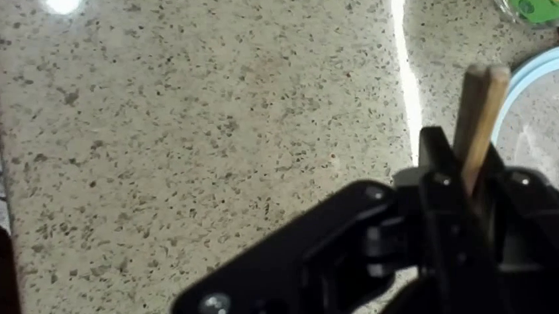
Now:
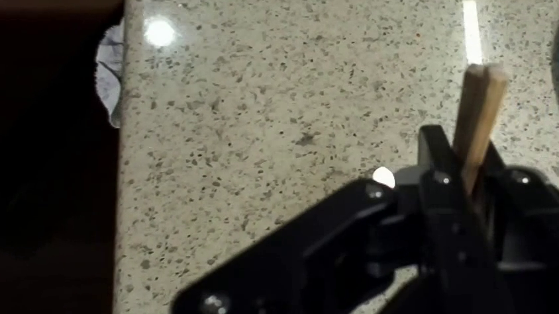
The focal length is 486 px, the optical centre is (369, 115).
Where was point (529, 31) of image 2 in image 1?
hidden
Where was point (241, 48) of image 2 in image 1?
[144, 199]
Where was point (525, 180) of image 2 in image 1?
on the gripper
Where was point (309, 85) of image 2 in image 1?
[223, 228]
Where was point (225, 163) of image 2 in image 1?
out of view
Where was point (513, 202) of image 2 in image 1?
on the gripper
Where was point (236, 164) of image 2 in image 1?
out of view
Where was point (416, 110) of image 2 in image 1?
hidden
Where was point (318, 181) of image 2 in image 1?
out of view
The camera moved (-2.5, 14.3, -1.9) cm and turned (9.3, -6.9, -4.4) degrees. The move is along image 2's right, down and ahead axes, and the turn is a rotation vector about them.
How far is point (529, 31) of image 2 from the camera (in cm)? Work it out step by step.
Same point in image 1: hidden, so can't triangulate
Estimated depth ~ 37.0 cm
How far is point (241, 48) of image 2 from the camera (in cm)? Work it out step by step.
Same point in image 1: (144, 199)
Lens distortion: small
Corrected for the turn = (144, 199) rotated by (-9.3, 6.9, 4.4) degrees = (196, 262)
Shift in y = 262 - 48 = 214 px
Pixels from centre = 262 - 115 = 147 px
Depth = (focal length * move down - pixels from centre * move ahead) / shift = (486 * 14.3 - 147 * (-1.9)) / 214 = (6949.8 - (-279.3)) / 214 = 7229.1 / 214 = 33.8 cm
